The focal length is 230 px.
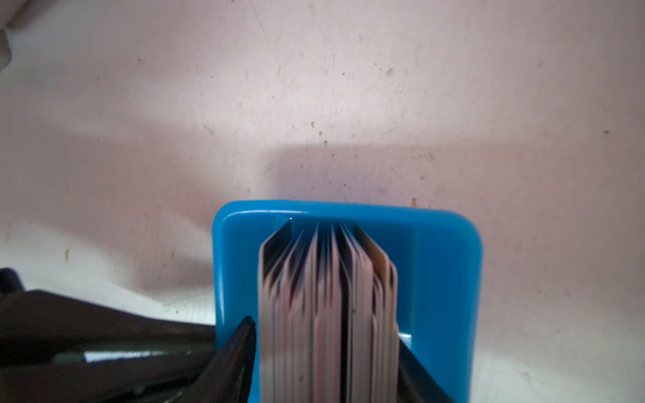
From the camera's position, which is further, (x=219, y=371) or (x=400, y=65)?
(x=400, y=65)

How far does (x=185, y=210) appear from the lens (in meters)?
0.140

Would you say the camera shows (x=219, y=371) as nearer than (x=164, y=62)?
Yes

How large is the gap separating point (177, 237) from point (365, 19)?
156 mm

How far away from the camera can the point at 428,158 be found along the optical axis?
105 mm

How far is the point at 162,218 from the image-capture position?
145 millimetres

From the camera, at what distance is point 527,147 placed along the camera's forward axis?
0.096m

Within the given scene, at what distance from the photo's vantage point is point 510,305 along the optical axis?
0.102 metres

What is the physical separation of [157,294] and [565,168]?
0.750ft

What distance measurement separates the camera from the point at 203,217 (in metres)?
0.138

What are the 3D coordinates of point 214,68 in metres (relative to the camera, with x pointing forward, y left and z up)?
(0.128, 0.053, 0.071)

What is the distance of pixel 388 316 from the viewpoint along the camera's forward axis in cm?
6.3

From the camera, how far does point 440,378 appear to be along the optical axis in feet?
0.294

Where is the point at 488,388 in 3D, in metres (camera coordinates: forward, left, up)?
(0.107, -0.086, -0.084)

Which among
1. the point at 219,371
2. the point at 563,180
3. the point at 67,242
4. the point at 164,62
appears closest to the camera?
the point at 219,371

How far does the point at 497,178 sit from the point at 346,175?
2.62 inches

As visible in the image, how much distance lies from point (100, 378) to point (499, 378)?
0.525 feet
